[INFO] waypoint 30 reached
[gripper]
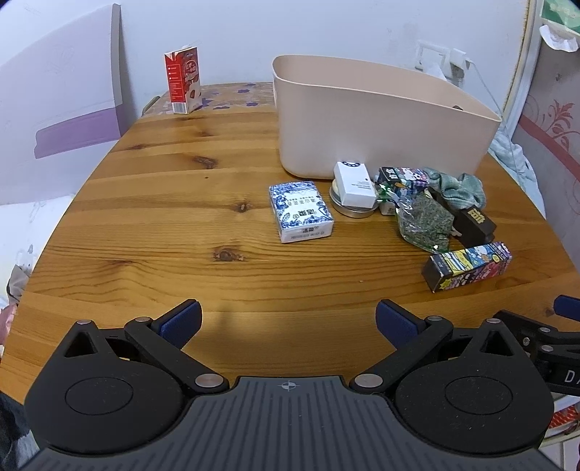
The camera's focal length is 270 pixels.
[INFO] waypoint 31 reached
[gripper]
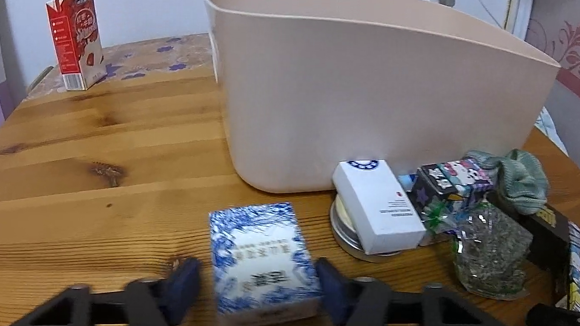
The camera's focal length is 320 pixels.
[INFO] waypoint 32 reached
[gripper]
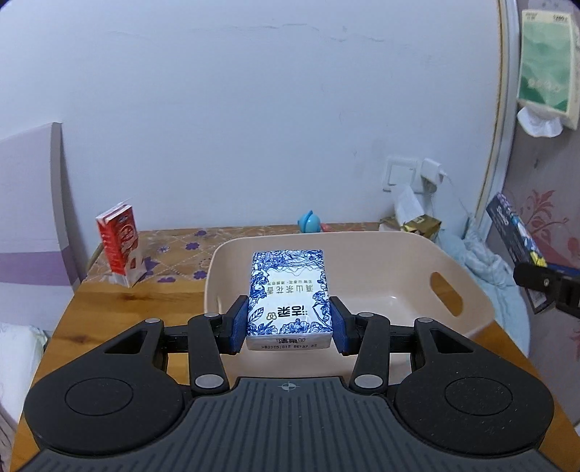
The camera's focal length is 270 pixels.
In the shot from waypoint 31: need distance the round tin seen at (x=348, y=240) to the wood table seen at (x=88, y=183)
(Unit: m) 0.190
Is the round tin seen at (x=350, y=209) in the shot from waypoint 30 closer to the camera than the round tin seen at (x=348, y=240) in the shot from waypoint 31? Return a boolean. False
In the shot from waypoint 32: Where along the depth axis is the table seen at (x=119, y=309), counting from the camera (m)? 0.351
